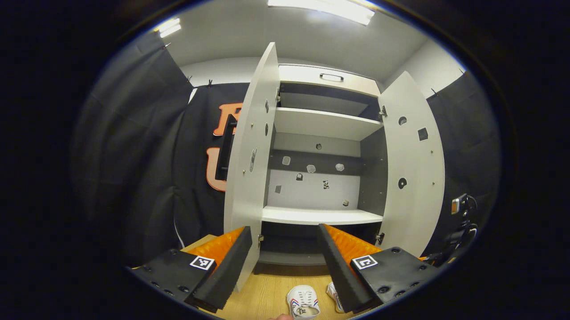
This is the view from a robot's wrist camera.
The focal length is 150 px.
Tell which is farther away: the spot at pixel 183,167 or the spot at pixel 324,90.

The spot at pixel 183,167

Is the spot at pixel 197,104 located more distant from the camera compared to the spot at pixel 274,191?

Yes

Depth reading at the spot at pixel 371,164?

~22.1 inches

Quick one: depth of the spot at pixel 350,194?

~25.9 inches

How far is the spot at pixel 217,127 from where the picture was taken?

~37.8 inches

